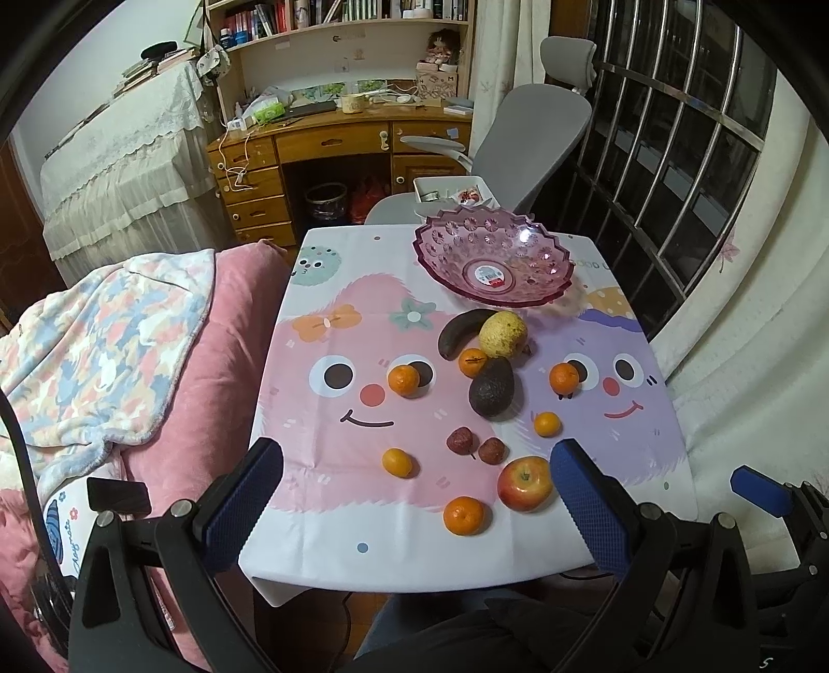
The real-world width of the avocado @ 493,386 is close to 6 cm.
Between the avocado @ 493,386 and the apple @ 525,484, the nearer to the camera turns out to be the apple.
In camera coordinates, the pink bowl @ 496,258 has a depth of 58 cm.
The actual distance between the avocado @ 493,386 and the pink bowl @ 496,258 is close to 31 cm.
